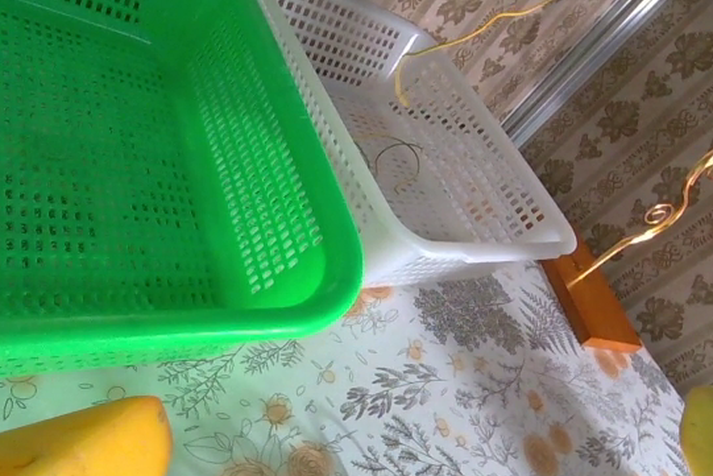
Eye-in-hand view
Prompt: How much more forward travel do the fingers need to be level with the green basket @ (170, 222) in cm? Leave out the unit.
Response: 24.6

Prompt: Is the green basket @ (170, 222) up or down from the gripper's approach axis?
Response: down

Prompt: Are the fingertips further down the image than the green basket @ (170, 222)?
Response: yes

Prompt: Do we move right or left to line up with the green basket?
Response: left

